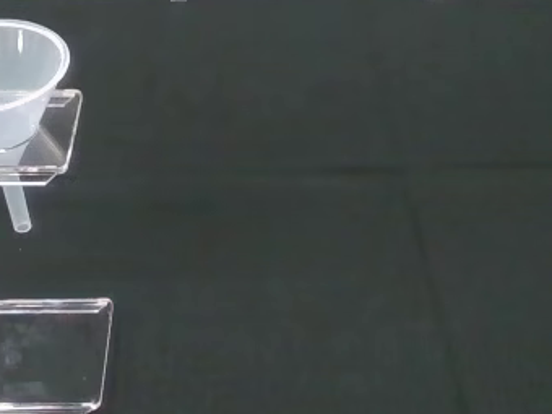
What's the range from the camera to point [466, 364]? I'd estimate 65.3 cm.
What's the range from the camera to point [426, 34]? I'd estimate 98.3 cm.
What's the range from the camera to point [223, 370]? I'd estimate 64.5 cm.
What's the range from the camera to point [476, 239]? I'd estimate 74.9 cm.
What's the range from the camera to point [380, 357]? I'd estimate 65.7 cm.
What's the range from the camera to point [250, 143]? I'd estimate 83.8 cm.
